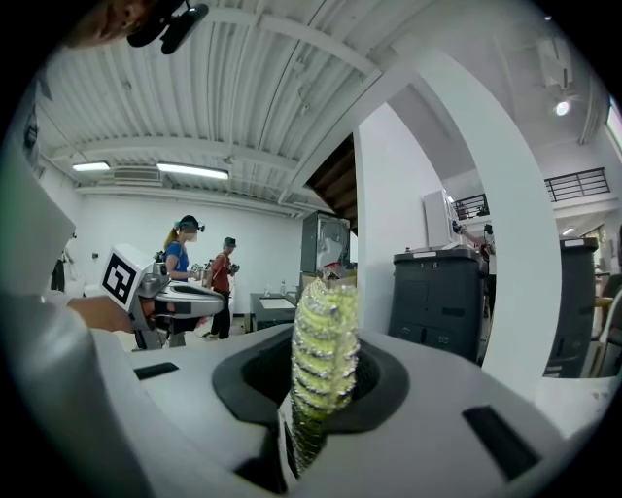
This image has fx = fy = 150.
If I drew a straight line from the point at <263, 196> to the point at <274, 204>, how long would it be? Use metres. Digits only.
0.395
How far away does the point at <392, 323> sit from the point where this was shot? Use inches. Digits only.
36.1
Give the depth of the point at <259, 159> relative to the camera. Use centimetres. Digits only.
197.9
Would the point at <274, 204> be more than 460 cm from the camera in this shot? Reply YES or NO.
NO
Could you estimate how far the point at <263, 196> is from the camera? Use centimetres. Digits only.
348.2
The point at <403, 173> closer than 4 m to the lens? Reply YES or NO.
YES
